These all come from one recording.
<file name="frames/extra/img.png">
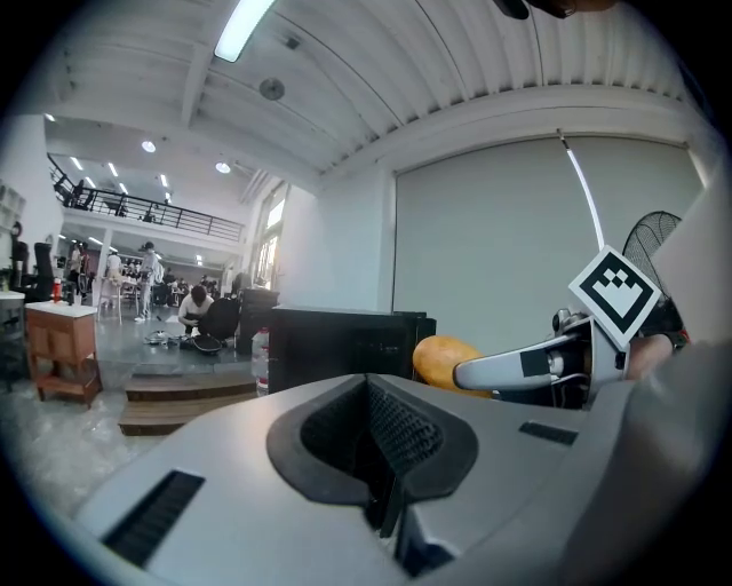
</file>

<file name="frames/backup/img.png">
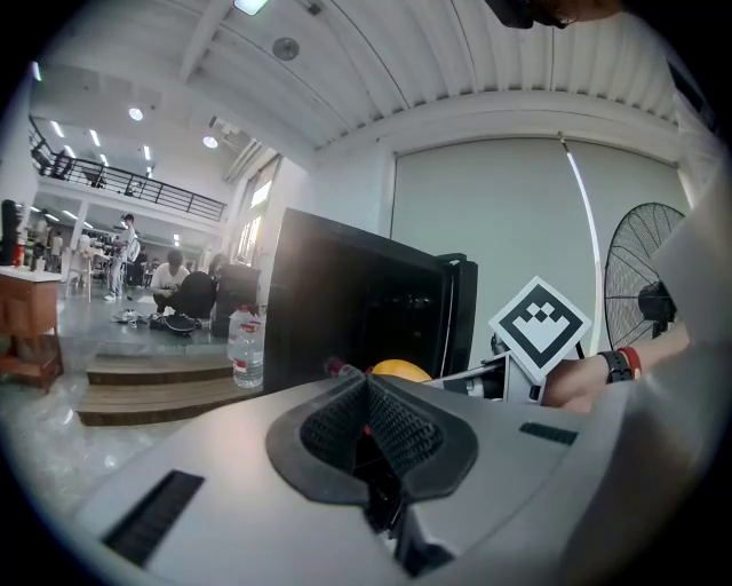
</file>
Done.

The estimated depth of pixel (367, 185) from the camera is 5.6 feet.
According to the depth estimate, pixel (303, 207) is 7.6 feet from the camera.
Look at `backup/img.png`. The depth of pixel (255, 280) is 7.0 feet.
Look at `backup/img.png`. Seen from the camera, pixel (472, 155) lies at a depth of 4.4 feet.
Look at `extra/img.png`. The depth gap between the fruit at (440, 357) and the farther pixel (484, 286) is 3.6 feet.
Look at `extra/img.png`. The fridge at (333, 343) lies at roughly 1.4 feet from the camera.
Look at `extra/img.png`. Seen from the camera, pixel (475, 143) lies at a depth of 4.2 feet.
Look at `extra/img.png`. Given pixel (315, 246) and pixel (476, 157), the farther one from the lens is pixel (315, 246).
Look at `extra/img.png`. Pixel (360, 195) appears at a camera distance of 6.5 feet.
